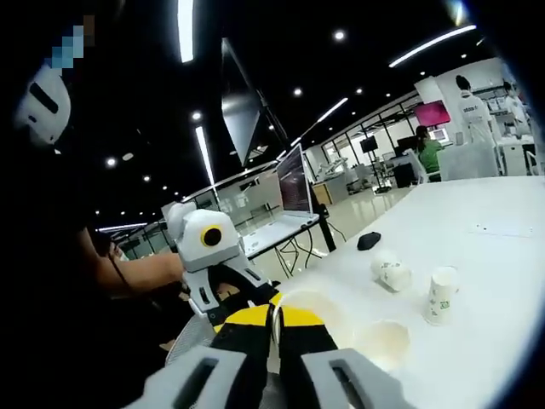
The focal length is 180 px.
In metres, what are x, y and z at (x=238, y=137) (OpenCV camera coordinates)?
(-0.155, -0.372, 0.749)

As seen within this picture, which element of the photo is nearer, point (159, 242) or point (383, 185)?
point (383, 185)

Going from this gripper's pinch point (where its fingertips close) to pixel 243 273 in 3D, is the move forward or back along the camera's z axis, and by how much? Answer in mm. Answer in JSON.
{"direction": "forward", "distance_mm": 89}

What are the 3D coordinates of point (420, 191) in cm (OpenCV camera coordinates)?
(84.7, -16.2, 76.7)

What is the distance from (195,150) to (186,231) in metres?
4.150

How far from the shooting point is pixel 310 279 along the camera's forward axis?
525 millimetres

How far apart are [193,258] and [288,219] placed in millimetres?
573

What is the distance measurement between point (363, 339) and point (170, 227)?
271 mm

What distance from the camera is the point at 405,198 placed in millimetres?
781

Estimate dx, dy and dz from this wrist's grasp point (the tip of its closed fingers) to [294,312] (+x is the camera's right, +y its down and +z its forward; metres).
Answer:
(0.002, 0.001, -0.029)

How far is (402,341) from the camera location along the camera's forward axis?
121 millimetres

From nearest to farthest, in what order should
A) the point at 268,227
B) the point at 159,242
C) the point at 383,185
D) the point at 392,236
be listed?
the point at 392,236 → the point at 268,227 → the point at 383,185 → the point at 159,242

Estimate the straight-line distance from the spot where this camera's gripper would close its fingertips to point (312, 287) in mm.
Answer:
392

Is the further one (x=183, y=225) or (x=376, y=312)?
(x=376, y=312)

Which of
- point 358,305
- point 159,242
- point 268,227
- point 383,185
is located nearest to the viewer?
point 358,305

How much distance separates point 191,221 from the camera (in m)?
0.194

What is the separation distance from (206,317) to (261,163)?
18.055 ft

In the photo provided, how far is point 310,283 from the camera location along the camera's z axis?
507 mm

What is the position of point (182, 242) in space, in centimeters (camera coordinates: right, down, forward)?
(-10.9, 2.8, 19.6)

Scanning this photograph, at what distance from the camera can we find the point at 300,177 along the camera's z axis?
1.976 feet

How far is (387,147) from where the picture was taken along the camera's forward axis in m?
4.297

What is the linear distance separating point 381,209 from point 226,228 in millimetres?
3389

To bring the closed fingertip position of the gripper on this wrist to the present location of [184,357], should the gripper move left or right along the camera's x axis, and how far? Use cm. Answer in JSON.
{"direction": "left", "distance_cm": 4.4}

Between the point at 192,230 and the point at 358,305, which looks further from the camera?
the point at 358,305

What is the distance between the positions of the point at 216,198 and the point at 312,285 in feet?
16.979

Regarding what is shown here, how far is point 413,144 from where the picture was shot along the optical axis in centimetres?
303.9

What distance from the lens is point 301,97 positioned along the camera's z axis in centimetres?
325.1
